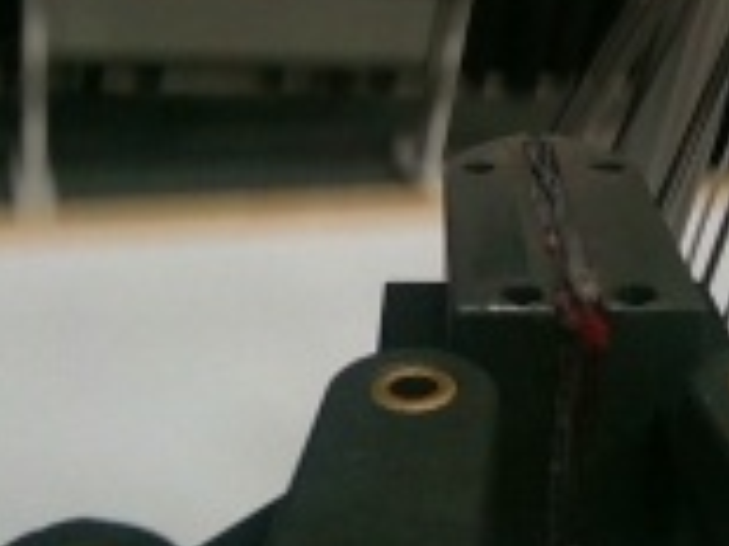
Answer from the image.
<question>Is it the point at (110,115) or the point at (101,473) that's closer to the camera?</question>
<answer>the point at (101,473)</answer>
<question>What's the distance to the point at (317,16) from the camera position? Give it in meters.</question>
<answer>1.78 m</answer>
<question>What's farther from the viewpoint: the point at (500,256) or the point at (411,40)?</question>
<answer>the point at (411,40)</answer>
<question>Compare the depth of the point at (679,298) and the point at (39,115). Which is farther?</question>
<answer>the point at (39,115)</answer>
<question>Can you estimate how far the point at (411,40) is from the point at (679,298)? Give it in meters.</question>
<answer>1.84 m</answer>
